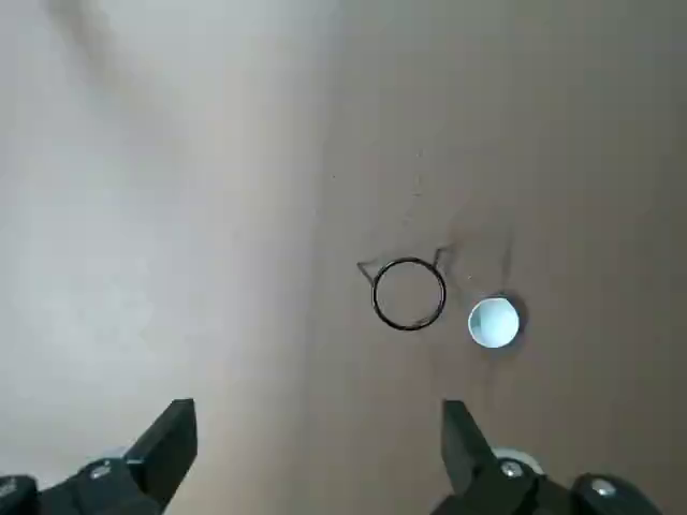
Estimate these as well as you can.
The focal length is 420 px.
How far is the spot at pixel (388, 195) from where the picture was taken (inches)? That's 22.6 inches.
distance from camera to the spot at pixel (69, 339) (inches)? That's 24.7 inches.
Tell me the distance from the viewpoint to the spot at pixel (590, 227). Measure in inches. 21.9 inches from the camera.
How far from the camera would you say the spot at pixel (208, 27) is (inches)? Roughly 22.8 inches.
